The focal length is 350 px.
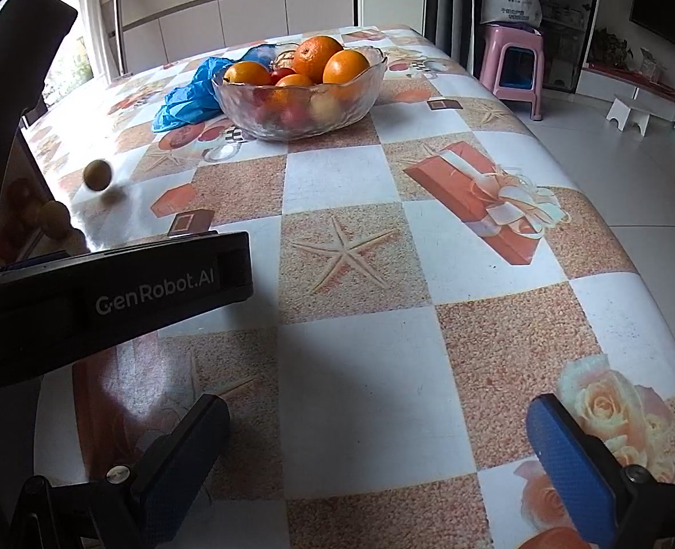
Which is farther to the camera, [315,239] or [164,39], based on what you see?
[164,39]

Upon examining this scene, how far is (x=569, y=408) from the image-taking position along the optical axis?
0.10 meters

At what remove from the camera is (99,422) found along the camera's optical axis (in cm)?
11.3

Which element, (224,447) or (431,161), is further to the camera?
(431,161)

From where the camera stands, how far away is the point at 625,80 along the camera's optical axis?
1.45 m

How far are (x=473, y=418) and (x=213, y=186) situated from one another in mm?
190

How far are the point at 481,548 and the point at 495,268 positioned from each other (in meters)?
0.11

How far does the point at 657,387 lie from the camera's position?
0.09m

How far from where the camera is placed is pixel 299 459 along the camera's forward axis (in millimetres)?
103

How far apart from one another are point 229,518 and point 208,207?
0.16 meters

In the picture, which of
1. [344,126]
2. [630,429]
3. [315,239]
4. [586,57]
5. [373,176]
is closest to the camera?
[630,429]

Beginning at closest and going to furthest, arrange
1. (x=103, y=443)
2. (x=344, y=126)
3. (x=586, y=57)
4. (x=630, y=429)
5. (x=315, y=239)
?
(x=630, y=429) < (x=103, y=443) < (x=315, y=239) < (x=344, y=126) < (x=586, y=57)

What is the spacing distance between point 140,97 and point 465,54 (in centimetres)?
140.3

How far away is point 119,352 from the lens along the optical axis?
13.4 cm

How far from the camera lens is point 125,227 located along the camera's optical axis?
0.19 meters

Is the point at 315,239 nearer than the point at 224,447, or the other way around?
the point at 224,447

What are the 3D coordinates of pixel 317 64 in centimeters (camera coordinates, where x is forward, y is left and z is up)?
(22.3, 1.8, 15.2)

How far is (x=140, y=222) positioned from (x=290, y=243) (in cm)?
10.4

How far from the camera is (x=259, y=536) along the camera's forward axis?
0.09 metres

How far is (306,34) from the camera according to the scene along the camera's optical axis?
0.51 meters

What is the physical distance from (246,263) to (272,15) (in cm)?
159.7

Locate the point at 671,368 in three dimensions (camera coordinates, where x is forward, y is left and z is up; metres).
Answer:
(0.096, -0.142, -0.038)

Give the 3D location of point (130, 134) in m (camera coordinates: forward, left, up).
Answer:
(0.297, 0.215, 0.146)
